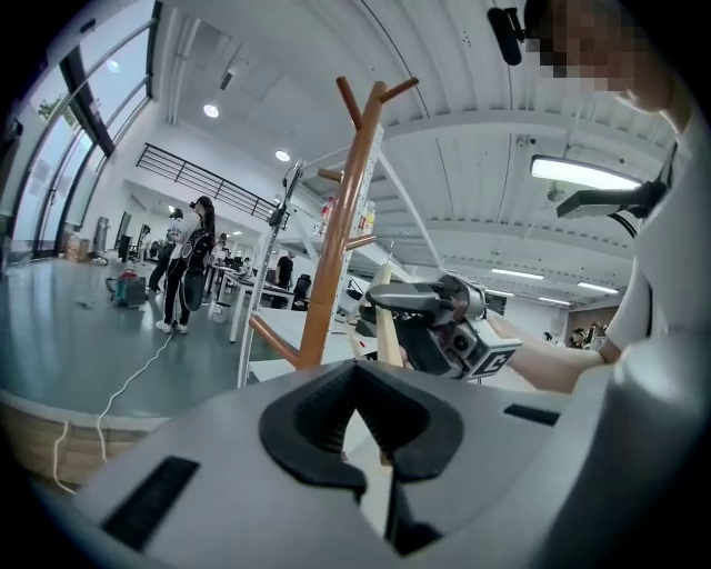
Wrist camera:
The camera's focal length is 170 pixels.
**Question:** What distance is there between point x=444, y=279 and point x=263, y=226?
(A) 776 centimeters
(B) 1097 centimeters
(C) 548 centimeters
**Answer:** C

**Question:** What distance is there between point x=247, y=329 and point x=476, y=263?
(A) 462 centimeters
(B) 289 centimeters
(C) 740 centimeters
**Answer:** A

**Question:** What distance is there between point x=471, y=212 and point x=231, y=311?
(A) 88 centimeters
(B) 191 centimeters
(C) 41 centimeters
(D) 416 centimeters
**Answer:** D

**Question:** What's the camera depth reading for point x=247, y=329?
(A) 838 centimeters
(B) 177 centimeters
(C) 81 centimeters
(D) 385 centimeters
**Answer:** C

